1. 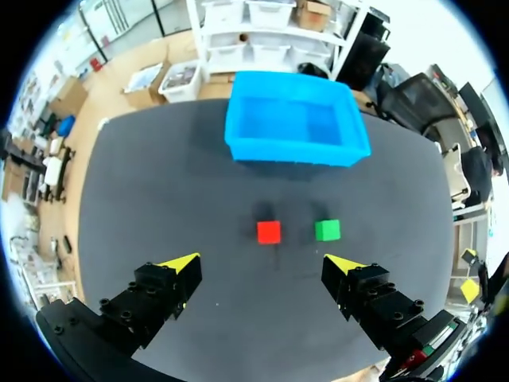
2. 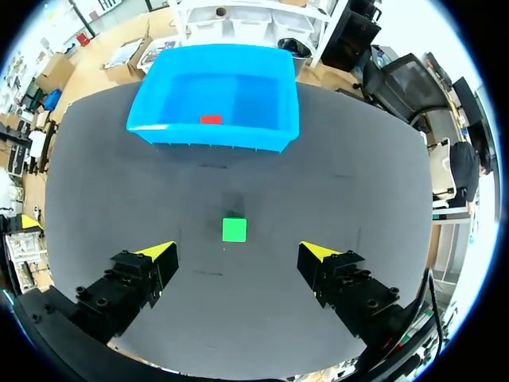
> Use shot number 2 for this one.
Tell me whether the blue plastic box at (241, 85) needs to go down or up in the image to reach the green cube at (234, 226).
Down
